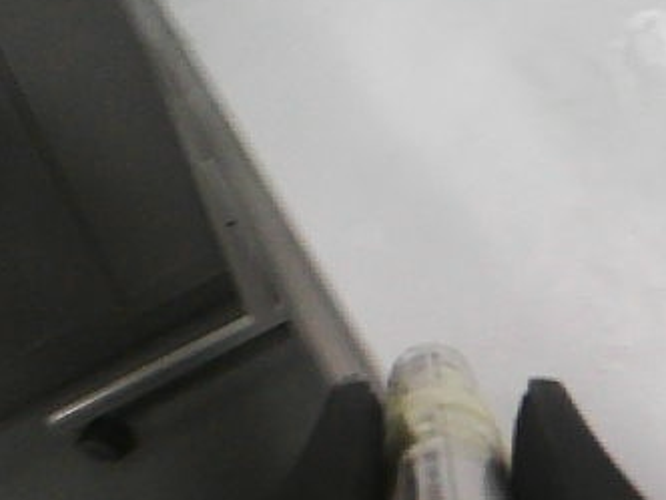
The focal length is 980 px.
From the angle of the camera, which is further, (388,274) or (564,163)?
(388,274)

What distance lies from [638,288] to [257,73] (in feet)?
0.736

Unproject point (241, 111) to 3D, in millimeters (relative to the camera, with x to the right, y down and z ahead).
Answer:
(-41, -62, 447)

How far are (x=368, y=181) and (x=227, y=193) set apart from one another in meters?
0.100

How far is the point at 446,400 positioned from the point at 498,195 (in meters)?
0.223

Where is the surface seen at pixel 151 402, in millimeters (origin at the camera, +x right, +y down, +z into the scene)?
(-259, 219, 1489)

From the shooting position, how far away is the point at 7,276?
4.111 feet

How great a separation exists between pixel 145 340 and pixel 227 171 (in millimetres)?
1039

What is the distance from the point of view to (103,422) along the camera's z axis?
1450 mm

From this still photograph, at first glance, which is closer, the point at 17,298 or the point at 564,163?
the point at 564,163

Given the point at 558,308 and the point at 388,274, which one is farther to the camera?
the point at 388,274

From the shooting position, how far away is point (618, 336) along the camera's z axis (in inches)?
11.04

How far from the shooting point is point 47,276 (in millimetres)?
1281

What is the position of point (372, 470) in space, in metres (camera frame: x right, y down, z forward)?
(0.004, 0.021, 0.094)

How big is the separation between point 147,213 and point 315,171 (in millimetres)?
903

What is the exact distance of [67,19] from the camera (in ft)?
3.361

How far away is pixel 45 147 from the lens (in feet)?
3.715

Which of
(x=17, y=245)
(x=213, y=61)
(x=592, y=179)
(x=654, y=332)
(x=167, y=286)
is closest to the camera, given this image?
(x=654, y=332)

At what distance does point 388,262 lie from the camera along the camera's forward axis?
36.0cm

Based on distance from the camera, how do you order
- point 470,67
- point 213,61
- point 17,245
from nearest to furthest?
1. point 470,67
2. point 213,61
3. point 17,245

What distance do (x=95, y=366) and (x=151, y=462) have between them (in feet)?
0.509

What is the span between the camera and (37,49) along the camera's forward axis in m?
1.035

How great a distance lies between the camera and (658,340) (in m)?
0.270
